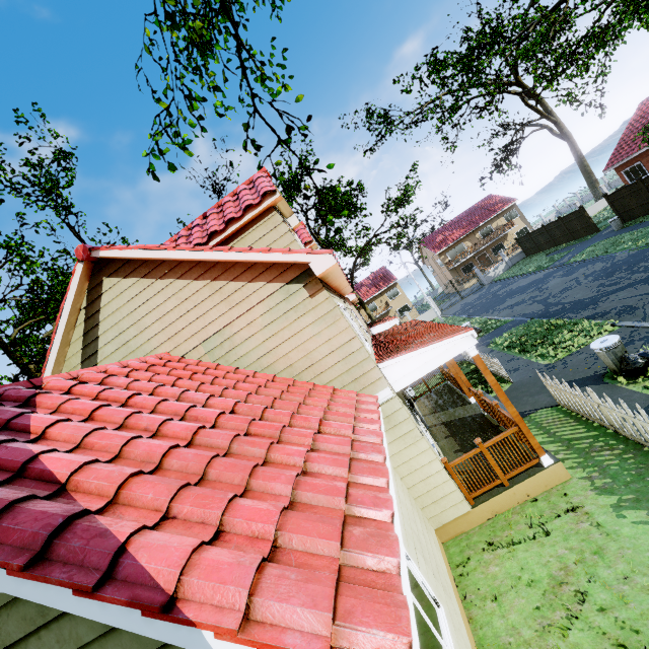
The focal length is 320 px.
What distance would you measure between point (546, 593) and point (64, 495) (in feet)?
20.8

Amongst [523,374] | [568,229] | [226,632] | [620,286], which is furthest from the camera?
[568,229]

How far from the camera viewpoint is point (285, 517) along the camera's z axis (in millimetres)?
2479

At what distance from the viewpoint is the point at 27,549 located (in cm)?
191

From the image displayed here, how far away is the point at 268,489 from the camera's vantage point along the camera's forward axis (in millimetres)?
2895

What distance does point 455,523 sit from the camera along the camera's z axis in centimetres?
671

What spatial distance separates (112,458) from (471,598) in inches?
235

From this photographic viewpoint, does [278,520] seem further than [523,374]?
No

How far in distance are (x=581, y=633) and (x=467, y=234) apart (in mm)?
50594

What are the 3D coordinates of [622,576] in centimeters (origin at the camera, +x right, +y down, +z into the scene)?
(407, 345, 444)

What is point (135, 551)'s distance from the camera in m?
1.96

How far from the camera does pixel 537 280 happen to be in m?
24.5

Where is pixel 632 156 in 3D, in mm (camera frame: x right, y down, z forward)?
(25030, -13649, 26391)

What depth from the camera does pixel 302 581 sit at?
1920 millimetres

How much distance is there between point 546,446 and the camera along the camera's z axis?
7.65 m

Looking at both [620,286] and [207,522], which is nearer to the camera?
[207,522]

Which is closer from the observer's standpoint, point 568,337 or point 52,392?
point 52,392

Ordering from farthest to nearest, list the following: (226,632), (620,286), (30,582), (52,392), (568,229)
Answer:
(568,229), (620,286), (52,392), (30,582), (226,632)

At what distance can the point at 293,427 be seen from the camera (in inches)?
177

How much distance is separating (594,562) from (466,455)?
91.6 inches

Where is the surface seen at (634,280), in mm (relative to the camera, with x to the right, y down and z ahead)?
(13179, -1877, 13805)

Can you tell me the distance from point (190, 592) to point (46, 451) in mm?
1945

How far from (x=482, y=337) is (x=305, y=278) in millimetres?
15921
